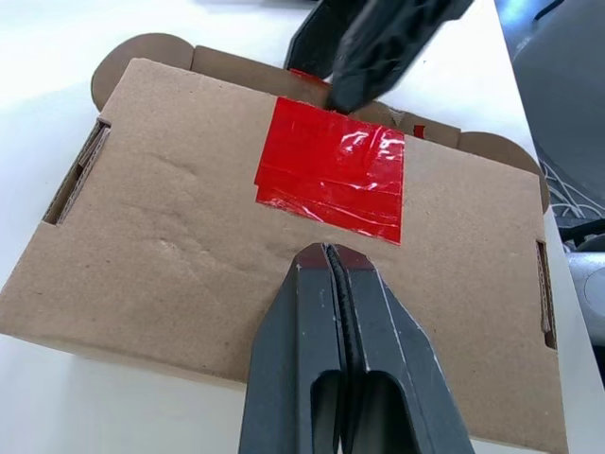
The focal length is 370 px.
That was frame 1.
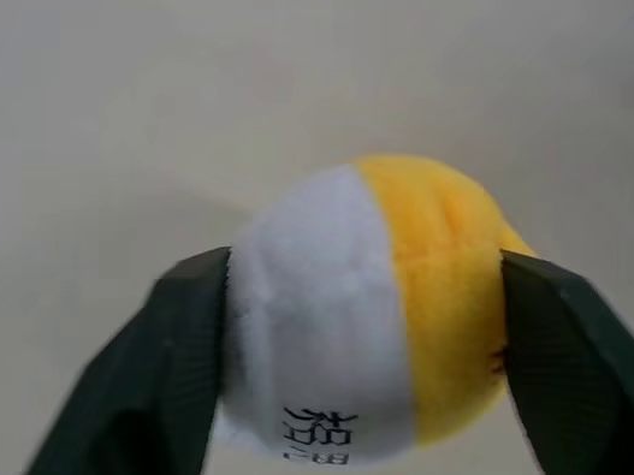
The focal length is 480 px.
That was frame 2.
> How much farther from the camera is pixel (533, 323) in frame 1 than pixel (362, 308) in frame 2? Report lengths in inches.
1 inch
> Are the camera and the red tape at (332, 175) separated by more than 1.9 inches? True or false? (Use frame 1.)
true
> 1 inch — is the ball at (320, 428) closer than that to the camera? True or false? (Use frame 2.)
false
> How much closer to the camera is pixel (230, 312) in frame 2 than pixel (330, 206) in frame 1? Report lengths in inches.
1 inch
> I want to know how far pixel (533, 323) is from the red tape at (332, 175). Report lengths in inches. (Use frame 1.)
3 inches
